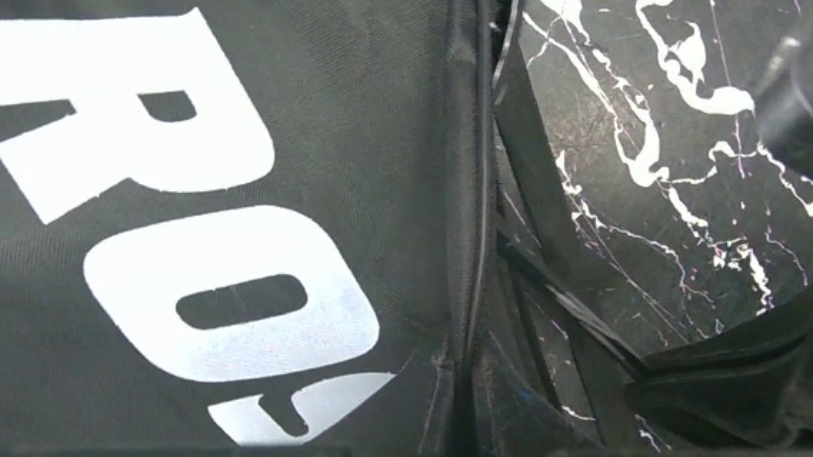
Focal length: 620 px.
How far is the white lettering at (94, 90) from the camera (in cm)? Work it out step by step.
Actual span ~ 6.0 cm
Edges: (92, 20), (97, 195)
Span in the image = sqrt((97 - 92)**2 + (195 - 20)**2) = 175 px
Distance = focal length * actual span / span in the image = 620 * 6.0 / 175 = 21.3 cm
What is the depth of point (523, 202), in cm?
25.4
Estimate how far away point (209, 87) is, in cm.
22.1
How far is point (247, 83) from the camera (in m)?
0.222
